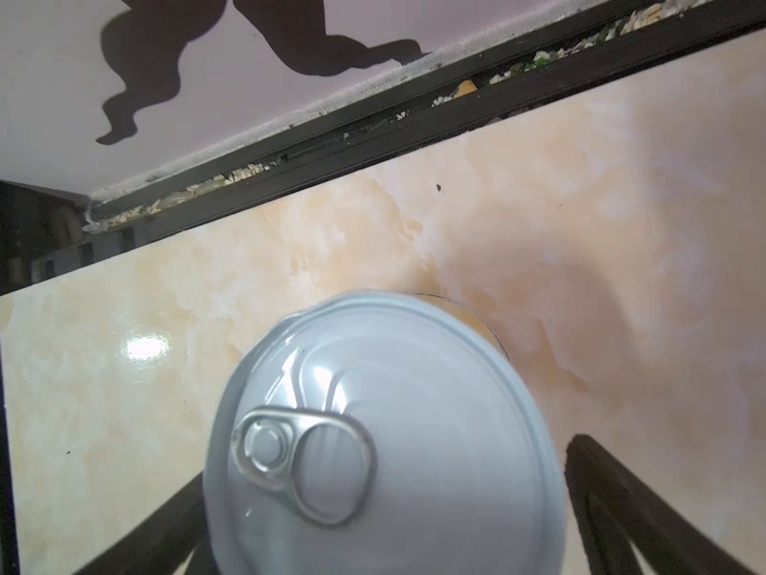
Straight-line range from the fingertips to the can at <381, 462>: thirty-three millimetres.
